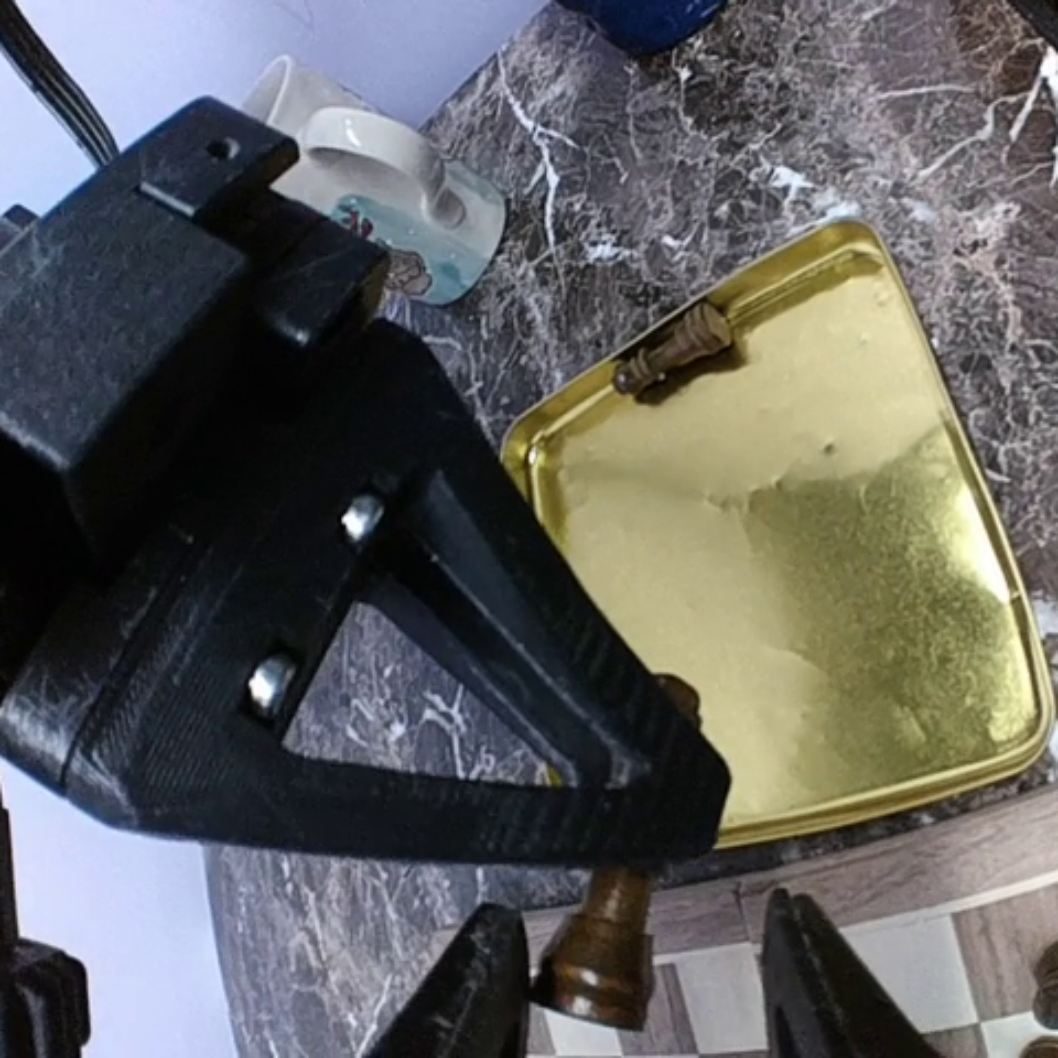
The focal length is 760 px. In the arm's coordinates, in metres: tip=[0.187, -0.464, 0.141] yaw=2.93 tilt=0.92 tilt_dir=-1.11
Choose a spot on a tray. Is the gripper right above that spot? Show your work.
Tray: at (776, 523)
Where the gripper would land: (647, 932)
Error right in the picture ≈ -0.045 m (as if seen from straight overhead; perspective puts the point's pixel right of the landing spot)
Error up in the picture ≈ 0.090 m
Picture right, in the arm's axes = (cos(yaw), sin(yaw)) = (cos(2.93), sin(2.93)) = (-0.978, 0.210)
Picture up, in the arm's axes = (-sin(yaw), cos(yaw)) = (-0.210, -0.978)
Move = error right × picture right + error up × picture up = -0.045 × (-0.978, 0.210) + 0.090 × (-0.210, -0.978) = (0.025, -0.097) m
Target = tip + move = (0.187, -0.464) + (0.025, -0.097) = (0.212, -0.561) m
Length of the move = √(0.025² + (-0.097)²) = 0.100 m
Lined up (within 0.02 m)? 0.100 ≥ 0.02, so no
